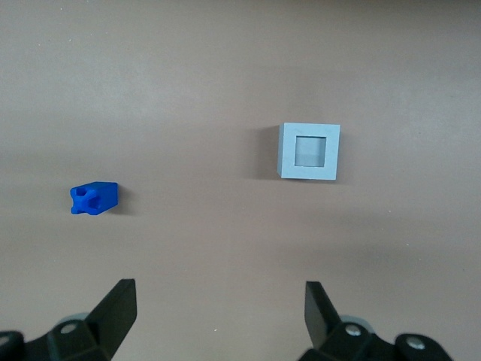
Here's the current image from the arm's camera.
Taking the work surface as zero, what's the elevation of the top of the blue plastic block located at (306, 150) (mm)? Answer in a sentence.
It reaches 79 millimetres.
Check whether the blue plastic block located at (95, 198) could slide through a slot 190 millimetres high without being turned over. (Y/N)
Y
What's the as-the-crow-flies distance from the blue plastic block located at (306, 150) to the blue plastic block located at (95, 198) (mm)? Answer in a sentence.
They're about 368 millimetres apart.
